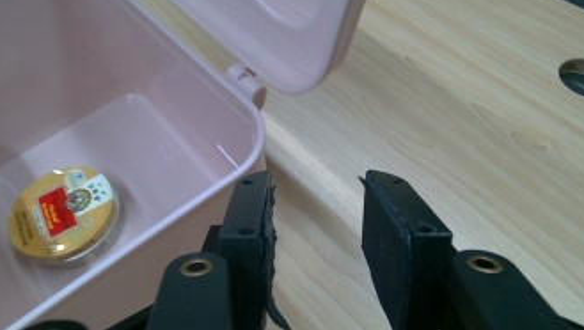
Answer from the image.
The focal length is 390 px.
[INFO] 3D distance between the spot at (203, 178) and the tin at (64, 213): 3.8 inches
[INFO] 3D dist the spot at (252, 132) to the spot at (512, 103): 10.1 inches
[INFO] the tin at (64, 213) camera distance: 10.0 inches
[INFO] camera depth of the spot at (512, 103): 12.9 inches
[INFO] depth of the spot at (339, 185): 11.4 inches
